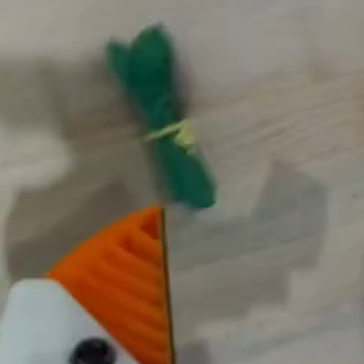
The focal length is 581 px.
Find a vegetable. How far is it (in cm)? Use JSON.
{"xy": [165, 115], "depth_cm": 31.7}
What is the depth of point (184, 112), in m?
0.34
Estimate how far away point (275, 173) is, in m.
0.35
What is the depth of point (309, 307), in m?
0.36
